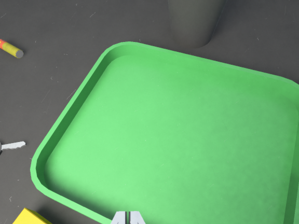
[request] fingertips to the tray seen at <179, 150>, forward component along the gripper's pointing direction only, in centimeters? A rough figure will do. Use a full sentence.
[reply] Moving straight along its axis, the tool tip reaches the level of the tray seen at <179, 150> after 15 centimeters.
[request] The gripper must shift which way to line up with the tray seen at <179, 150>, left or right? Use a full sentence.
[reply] With respect to the fingers, the tray seen at <179, 150> is located on the right.
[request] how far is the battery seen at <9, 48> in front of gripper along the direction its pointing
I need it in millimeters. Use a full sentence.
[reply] The approach-axis offset between the TCP and the battery seen at <9, 48> is 306 millimeters.
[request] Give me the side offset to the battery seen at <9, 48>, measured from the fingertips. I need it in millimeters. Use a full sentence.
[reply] Measured sideways from the fingers, the position of the battery seen at <9, 48> is 184 millimeters left.
